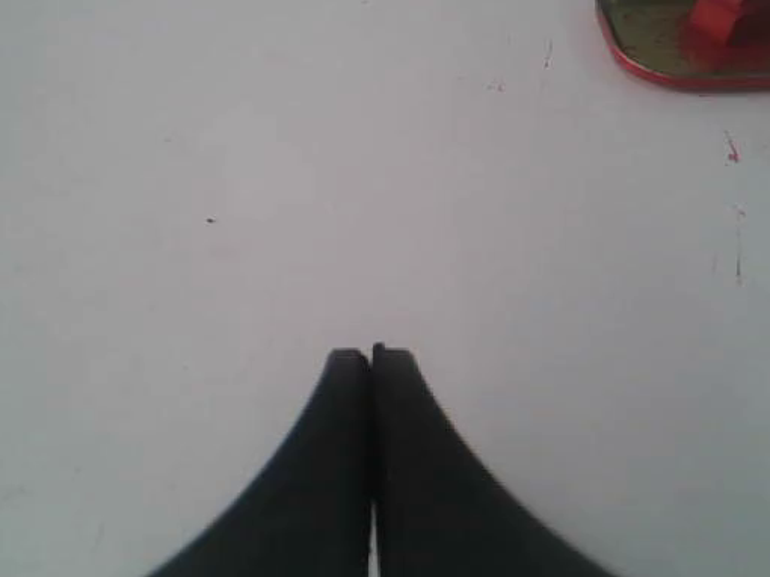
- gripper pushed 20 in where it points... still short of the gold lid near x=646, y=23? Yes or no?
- No.
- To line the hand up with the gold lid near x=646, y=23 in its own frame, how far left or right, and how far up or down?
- The gripper should go 13.4 cm to the right and 2.8 cm up.
